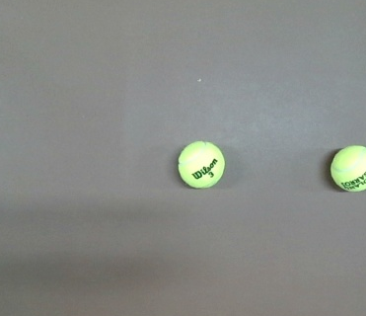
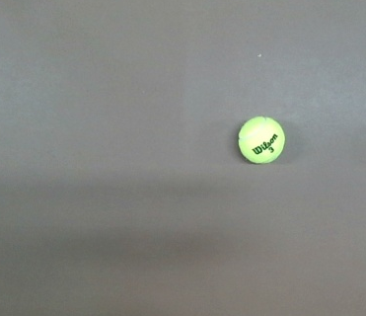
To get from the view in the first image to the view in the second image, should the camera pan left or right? Left.
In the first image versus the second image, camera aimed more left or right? Right.
